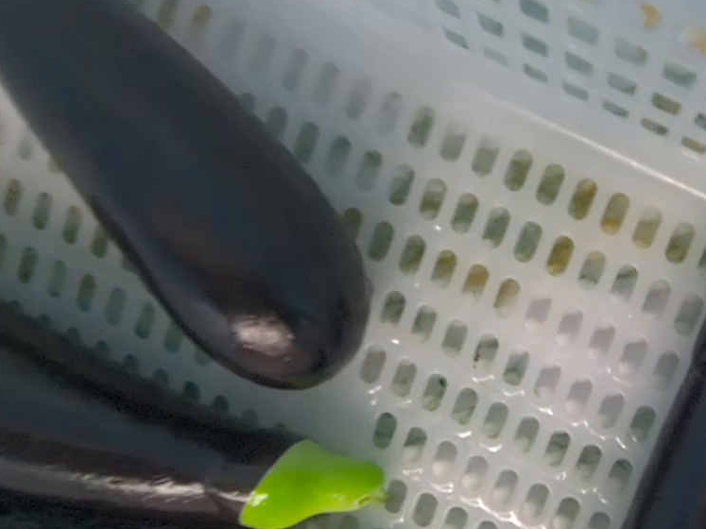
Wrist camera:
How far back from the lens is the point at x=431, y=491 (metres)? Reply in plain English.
The range from the camera to the point at x=431, y=491 is 0.186m.
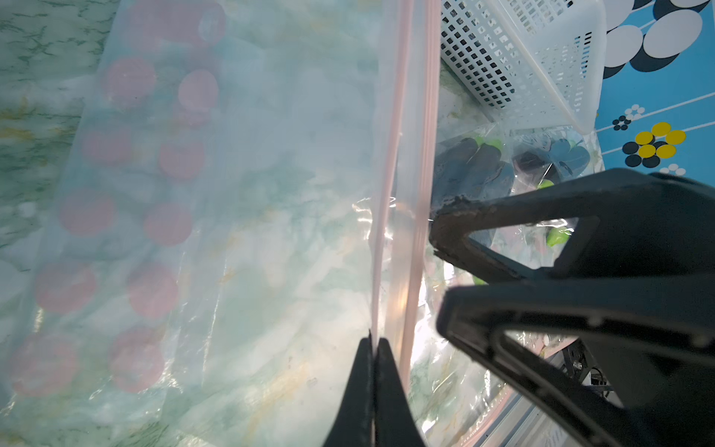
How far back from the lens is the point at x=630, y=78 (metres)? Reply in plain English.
The range from the camera to the point at x=630, y=78 is 0.585m.
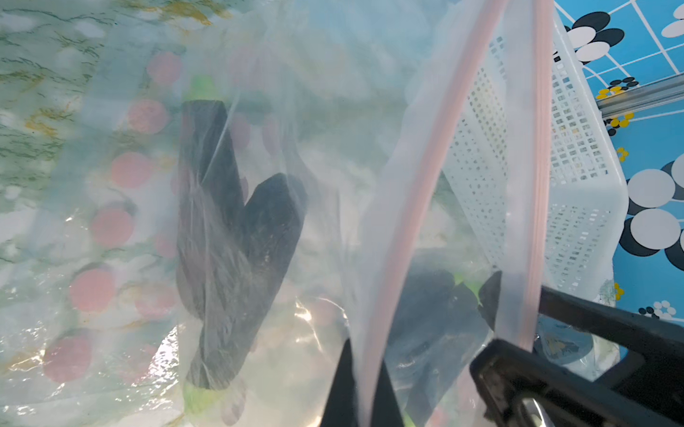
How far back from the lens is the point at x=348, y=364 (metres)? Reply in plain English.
The range from the camera to the point at x=348, y=364 is 0.085m.
